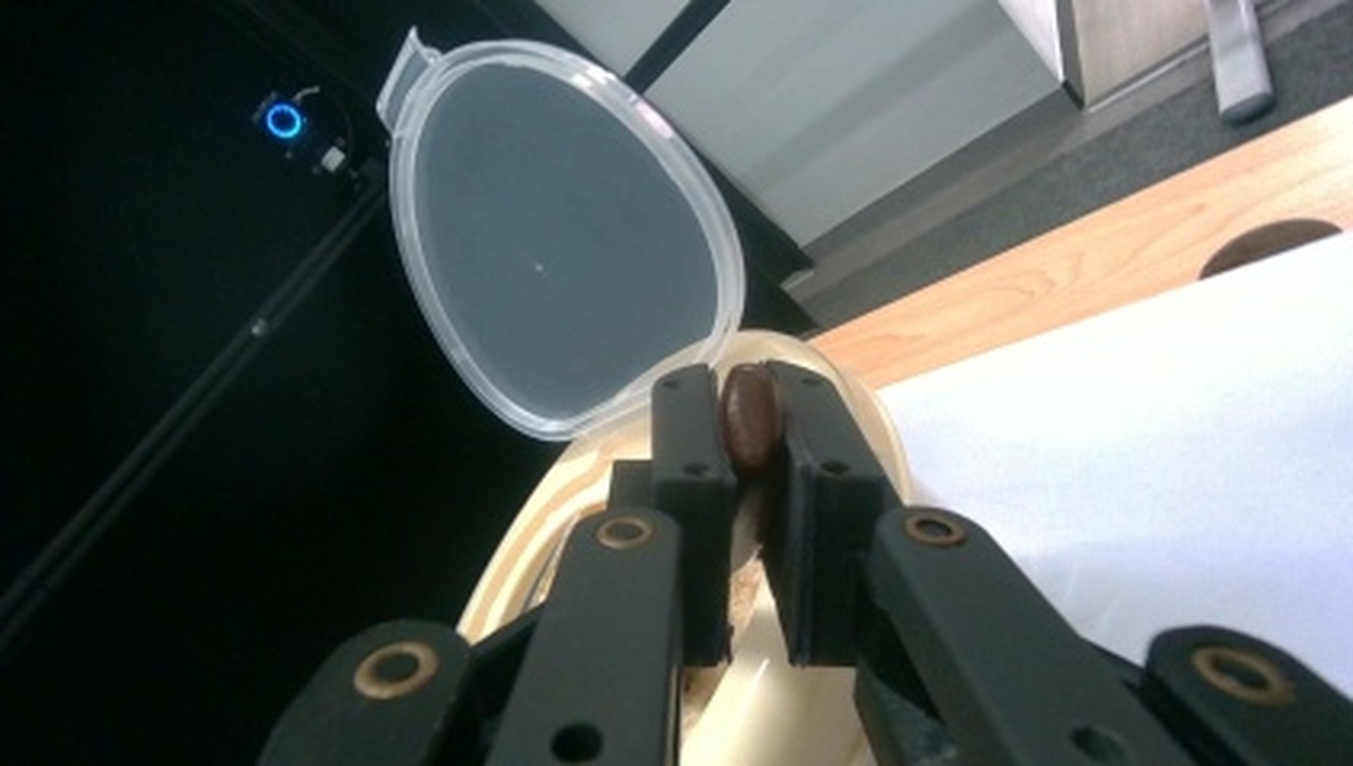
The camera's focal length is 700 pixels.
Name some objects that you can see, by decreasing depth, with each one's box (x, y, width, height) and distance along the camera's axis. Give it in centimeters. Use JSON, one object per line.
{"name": "white paper sheet", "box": [881, 236, 472, 460], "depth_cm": 24.9}
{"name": "clear plastic lid", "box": [377, 32, 367, 408], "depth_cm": 23.1}

